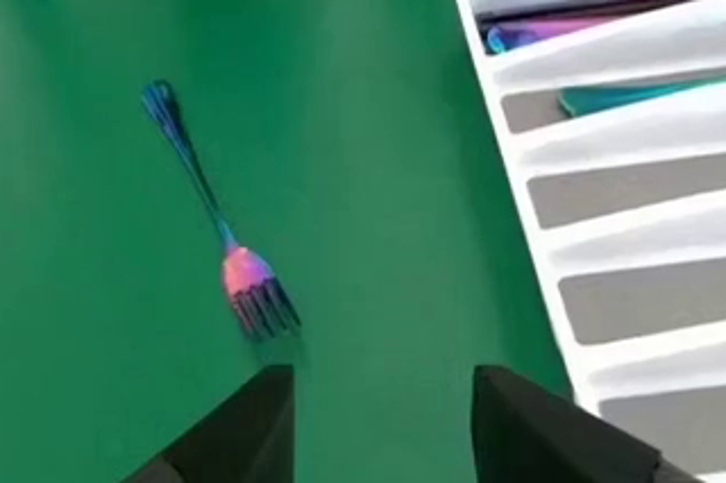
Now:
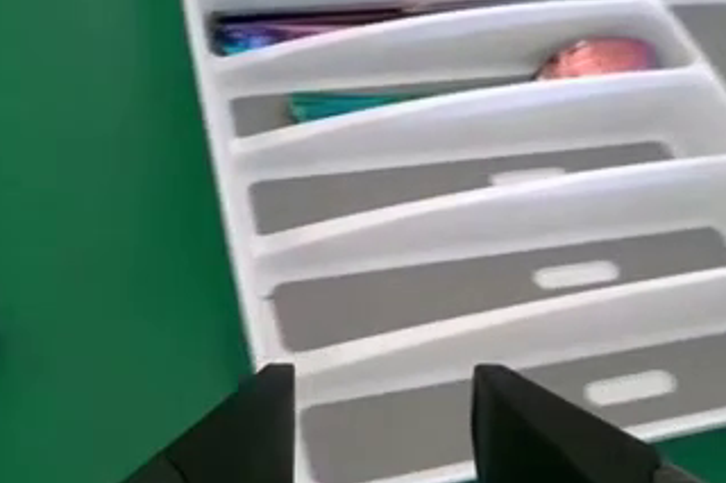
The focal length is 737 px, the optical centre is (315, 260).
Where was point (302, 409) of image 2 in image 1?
[599, 401]
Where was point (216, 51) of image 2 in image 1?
[487, 50]
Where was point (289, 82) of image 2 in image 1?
[563, 77]
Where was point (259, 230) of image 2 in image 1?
[542, 224]
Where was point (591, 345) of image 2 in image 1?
out of view
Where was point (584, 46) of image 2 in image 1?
out of view
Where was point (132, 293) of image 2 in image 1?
[421, 286]
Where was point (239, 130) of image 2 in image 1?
[513, 127]
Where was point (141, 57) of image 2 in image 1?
[410, 62]
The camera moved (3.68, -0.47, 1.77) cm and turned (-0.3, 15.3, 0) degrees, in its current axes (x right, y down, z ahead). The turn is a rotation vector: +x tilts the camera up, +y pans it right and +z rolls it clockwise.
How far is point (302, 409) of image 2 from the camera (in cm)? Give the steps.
In image 1: (599, 401)
Lens distortion: small
Without the rotation = (599, 401) rotated by (0.3, -15.3, 0) degrees = (389, 388)
Shift in x = 389 - 302 = 87 px
Pixels from centre = 389 - 315 = 74 px
Depth = (focal length · move right - pixels from centre · move ahead) / shift = (737 · 3.68 - 74 · 1.77) / 87 = (2712.16 - 130.98) / 87 = 2581.18 / 87 = 29.7 cm
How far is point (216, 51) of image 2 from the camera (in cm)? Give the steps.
In image 1: (487, 50)
Lens distortion: small
Without the rotation = (487, 50) rotated by (0.3, -15.3, 0) degrees = (287, 51)
Shift in x = 287 - 216 = 71 px
Pixels from centre = 287 - 315 = -28 px
Depth = (focal length · move right - pixels from centre · move ahead) / shift = (737 · 3.68 - (-28) · 1.77) / 71 = (2712.16 - (-49.56)) / 71 = 2761.72 / 71 = 38.9 cm
